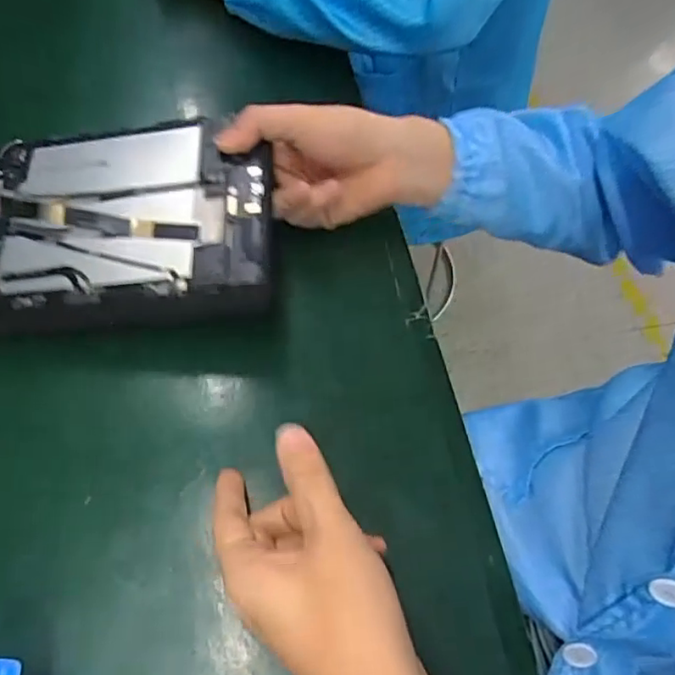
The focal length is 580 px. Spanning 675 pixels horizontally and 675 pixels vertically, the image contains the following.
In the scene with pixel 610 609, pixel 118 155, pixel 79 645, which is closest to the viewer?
pixel 79 645

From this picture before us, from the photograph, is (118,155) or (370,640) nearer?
(370,640)

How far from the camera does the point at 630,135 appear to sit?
0.410m

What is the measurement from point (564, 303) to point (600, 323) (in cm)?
8.8

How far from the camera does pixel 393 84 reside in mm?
730

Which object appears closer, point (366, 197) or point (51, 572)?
point (51, 572)

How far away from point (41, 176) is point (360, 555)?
1.163 ft

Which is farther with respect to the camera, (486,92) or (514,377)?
(514,377)

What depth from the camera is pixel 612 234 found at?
0.481 metres

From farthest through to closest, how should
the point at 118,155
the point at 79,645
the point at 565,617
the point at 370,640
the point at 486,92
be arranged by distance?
the point at 486,92 > the point at 118,155 > the point at 565,617 > the point at 79,645 > the point at 370,640

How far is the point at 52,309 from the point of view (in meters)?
0.368

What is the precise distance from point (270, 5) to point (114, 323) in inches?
13.17

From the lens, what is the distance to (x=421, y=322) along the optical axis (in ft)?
1.363

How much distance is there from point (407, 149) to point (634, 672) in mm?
369

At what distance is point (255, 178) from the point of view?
0.391 m

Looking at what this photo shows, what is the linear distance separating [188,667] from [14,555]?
121mm

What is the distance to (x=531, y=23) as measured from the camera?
71.4 cm

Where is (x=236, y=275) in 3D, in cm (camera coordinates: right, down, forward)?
(-6.3, -3.8, 36.0)

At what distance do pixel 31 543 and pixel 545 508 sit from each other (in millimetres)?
357

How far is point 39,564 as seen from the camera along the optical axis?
315mm

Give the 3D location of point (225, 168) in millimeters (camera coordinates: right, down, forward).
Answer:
(-76, -113, 398)

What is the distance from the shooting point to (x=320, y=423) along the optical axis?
14.46 inches

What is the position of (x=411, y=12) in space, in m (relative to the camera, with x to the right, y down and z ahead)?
(0.055, -0.246, 0.469)
